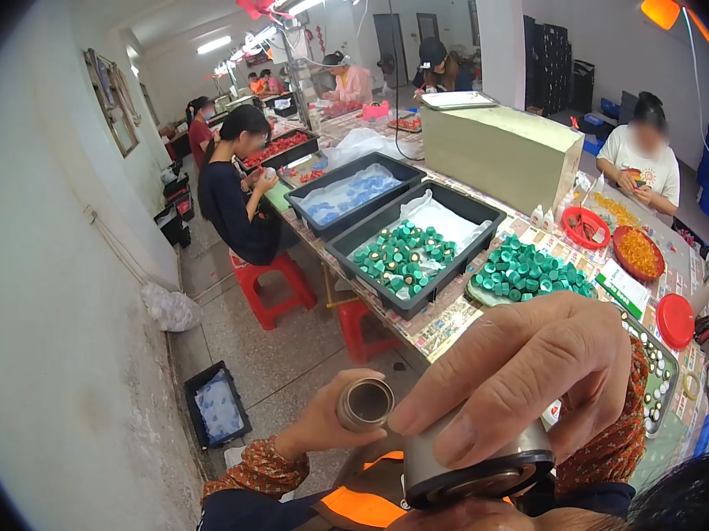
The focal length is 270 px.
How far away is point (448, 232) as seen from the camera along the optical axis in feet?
2.634

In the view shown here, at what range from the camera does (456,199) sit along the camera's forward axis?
0.837m

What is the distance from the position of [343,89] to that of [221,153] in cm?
205.6

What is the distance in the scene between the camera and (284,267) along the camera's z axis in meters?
1.441

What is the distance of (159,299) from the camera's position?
57.72 inches

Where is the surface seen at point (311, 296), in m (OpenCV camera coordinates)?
(-0.267, 0.188, 1.669)

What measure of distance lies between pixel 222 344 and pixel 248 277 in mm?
619

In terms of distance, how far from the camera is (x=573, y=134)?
2.071 feet

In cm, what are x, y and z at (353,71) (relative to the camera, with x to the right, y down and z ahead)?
(-2.4, -203.0, 233.2)

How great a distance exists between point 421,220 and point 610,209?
846 millimetres

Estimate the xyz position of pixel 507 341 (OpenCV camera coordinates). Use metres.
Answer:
(0.051, 0.025, 0.079)

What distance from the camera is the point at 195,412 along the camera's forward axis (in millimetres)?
1225

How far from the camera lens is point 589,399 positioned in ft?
0.264

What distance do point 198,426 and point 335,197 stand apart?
142.1 centimetres

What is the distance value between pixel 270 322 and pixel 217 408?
0.632 metres

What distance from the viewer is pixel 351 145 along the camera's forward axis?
3.484 feet

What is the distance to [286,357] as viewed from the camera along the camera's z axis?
149.4 centimetres
